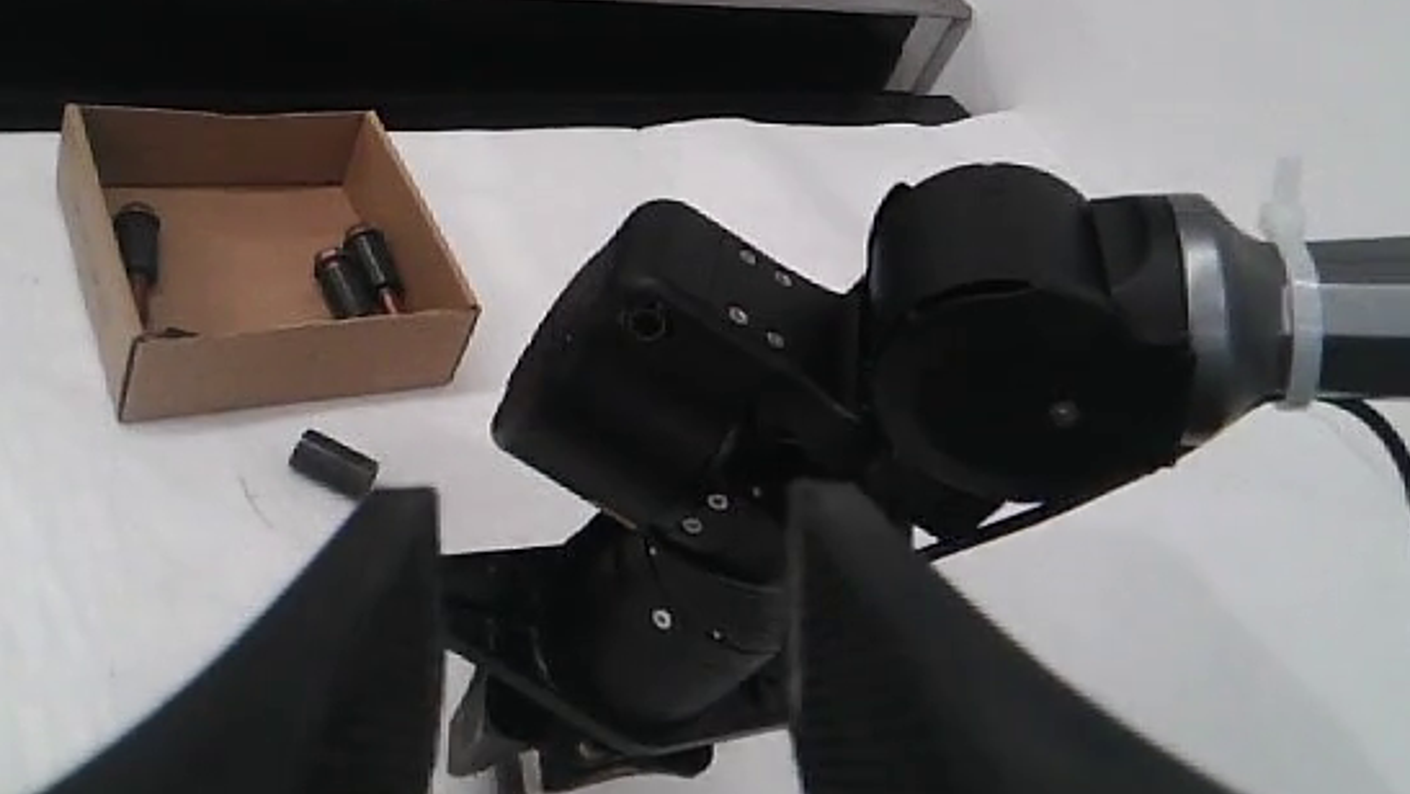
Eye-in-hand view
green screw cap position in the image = No green screw cap in view.
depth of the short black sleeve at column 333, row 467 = 20.6 inches.
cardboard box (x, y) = column 300, row 362
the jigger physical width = Can't see any jigger.
